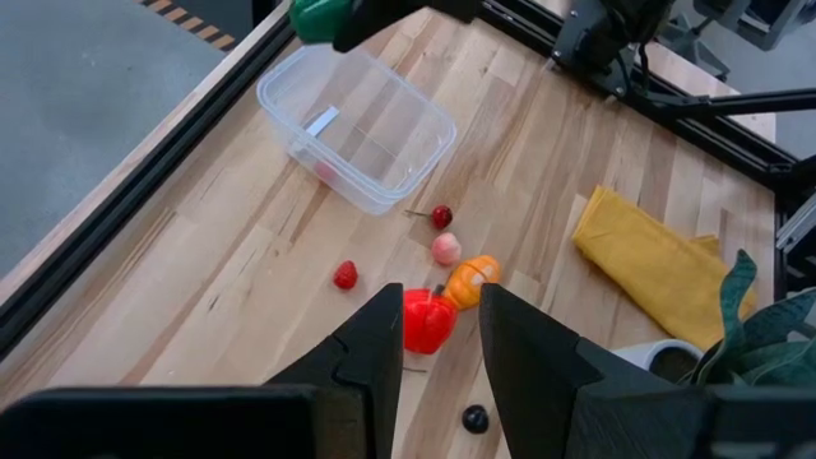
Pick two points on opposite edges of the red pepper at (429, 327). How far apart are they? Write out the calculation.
True size ≈ 5.8 cm
Edge pixels: (429, 290), (429, 353)
Size in pixels = 353 − 290 = 63 px
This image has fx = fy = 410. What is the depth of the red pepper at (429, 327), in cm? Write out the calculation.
Depth = focal length × true size ÷ size in pixels = 410 × 5.8 ÷ 63 = 37.7 cm
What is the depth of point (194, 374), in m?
0.34
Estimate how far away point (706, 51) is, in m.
2.12
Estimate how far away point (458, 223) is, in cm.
47.1
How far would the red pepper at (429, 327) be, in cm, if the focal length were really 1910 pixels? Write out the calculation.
Depth = focal length × true size ÷ size in pixels = 1910 × 5.8 ÷ 63 = 175.8 cm
